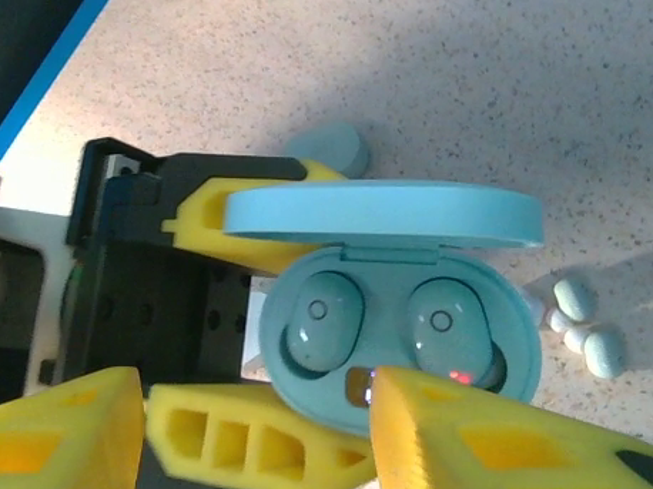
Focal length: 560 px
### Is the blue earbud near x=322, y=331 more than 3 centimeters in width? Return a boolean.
false

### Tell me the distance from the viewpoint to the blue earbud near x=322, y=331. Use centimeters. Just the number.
11.9

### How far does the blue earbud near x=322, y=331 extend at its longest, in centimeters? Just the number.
2.2

